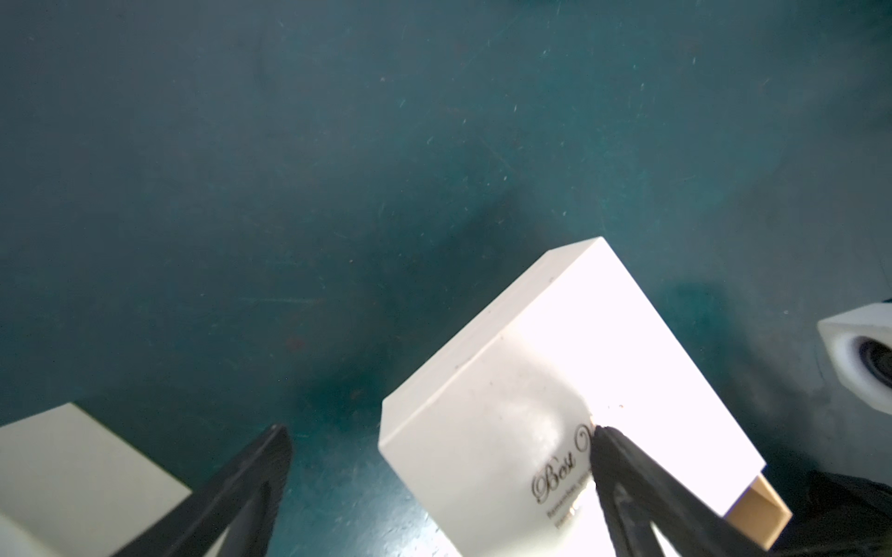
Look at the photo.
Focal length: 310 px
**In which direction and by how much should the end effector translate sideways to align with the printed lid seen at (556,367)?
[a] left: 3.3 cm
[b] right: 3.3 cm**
[b] right: 3.3 cm

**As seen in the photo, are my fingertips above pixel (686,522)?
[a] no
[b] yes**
[b] yes

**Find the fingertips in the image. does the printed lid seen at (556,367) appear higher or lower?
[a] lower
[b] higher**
[b] higher

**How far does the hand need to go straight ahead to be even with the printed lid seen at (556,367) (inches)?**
0.3 in

